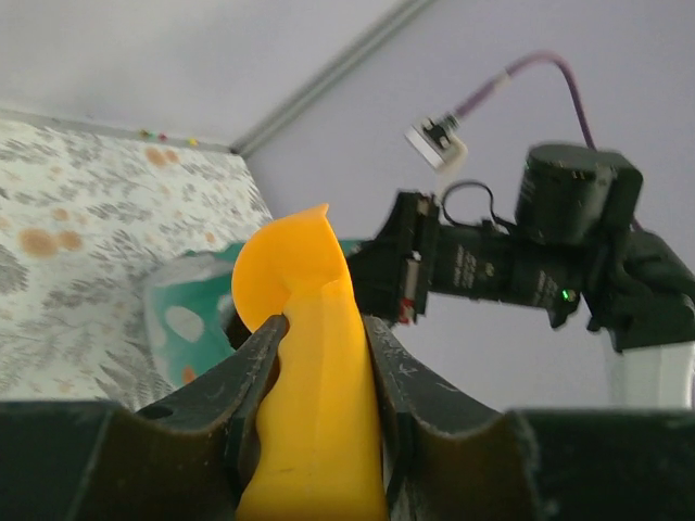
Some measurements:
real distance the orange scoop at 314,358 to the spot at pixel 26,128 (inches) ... 27
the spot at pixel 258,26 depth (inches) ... 28
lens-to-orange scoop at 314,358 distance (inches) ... 4
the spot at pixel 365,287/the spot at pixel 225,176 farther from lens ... spot at pixel 225,176
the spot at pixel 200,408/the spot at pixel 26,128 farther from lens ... spot at pixel 26,128
